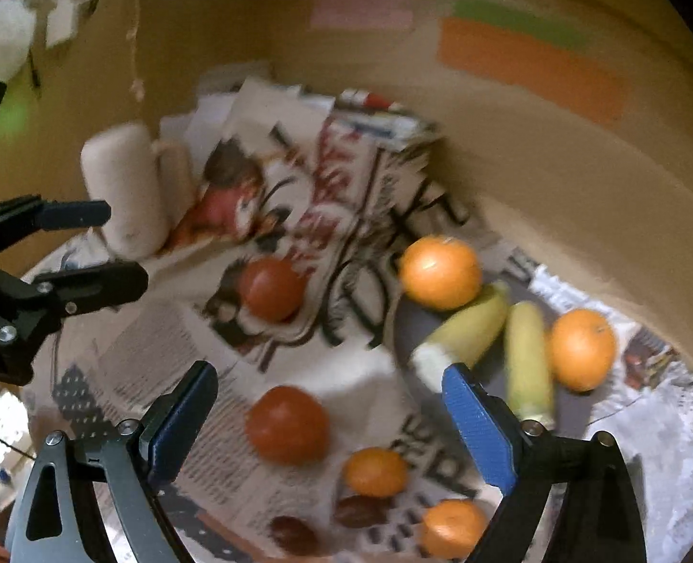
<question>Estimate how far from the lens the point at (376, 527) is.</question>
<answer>0.119 m.</answer>
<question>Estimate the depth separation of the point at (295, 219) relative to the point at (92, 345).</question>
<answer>0.122 m.</answer>
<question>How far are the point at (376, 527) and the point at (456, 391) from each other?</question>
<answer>0.098 m.</answer>
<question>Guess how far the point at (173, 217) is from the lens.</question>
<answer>0.304 m.</answer>
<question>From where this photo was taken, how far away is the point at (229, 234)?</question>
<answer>0.292 m.</answer>
